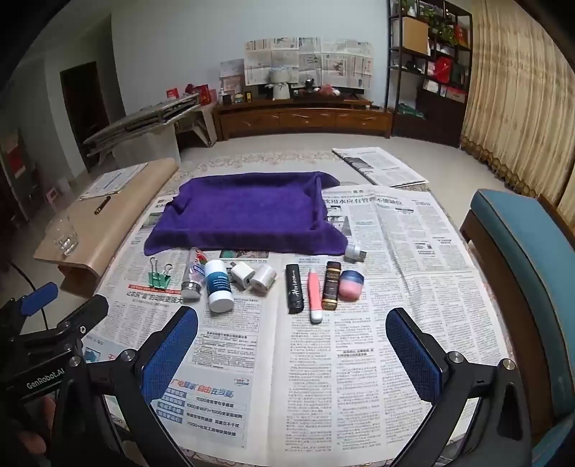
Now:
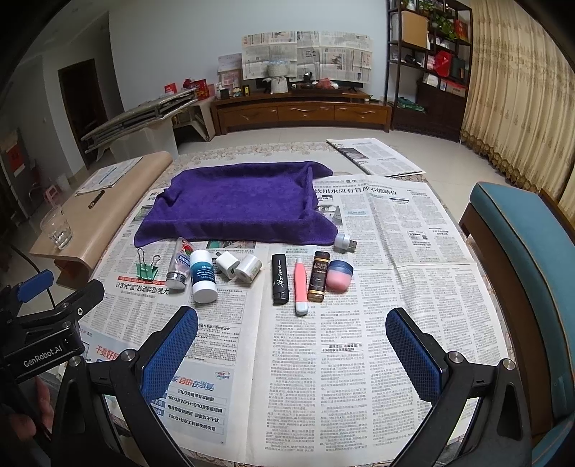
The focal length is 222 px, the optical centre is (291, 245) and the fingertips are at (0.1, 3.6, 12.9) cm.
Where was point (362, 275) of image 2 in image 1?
[372, 283]
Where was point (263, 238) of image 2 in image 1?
[275, 248]
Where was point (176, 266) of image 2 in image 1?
[190, 276]
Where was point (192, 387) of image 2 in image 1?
[211, 395]
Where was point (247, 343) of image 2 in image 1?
[265, 350]
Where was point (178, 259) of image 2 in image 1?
[192, 269]
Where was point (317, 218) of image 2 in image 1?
[328, 229]
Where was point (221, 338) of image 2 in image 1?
[239, 346]
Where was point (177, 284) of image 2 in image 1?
[192, 293]
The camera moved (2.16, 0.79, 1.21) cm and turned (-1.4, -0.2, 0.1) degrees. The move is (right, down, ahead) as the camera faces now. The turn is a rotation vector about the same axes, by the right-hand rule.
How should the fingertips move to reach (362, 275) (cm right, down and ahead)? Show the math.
Match in image 1: (372, 283)
Lens distortion: too large to triangulate
Estimated depth ~ 31.3 cm
Right of the camera ~ 10.4 cm
Down from the camera ~ 4.4 cm
Offset = (right, down, depth) - fingertips = (10.4, 4.4, 31.3) - (0.1, 3.6, 12.9) = (10.3, 0.8, 18.4) cm
Between the fingers? no
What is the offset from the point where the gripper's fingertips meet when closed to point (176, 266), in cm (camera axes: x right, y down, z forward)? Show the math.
Match in image 1: (190, 276)
Lens distortion: too large to triangulate
Estimated depth ~ 30.2 cm
Right of the camera ~ -17.3 cm
Down from the camera ~ 3.2 cm
Offset = (right, down, depth) - fingertips = (-17.3, 3.2, 30.2) - (0.1, 3.6, 12.9) = (-17.4, -0.4, 17.3) cm
Between the fingers? no
